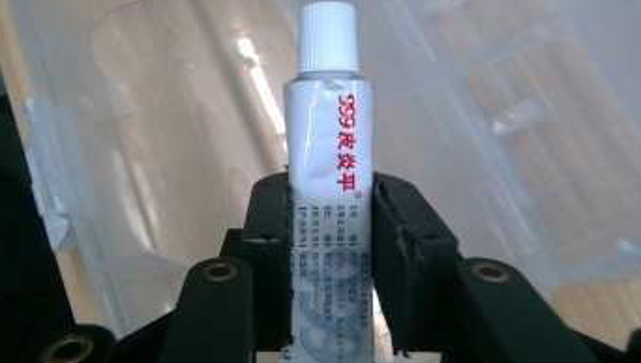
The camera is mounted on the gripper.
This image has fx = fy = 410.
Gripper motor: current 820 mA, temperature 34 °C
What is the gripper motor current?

The gripper motor current is 820 mA.

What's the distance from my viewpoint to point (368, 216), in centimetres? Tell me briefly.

Estimated at 10.0 cm.

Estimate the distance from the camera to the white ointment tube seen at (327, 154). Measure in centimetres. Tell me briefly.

Around 9.8 cm.

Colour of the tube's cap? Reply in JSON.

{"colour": "white"}

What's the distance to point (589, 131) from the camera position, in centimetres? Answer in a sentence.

It's about 32.7 cm away.

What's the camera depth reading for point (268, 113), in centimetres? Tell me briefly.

About 30.3 cm from the camera.

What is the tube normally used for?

Holding and dispensing cream or ointment

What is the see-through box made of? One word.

Plastic

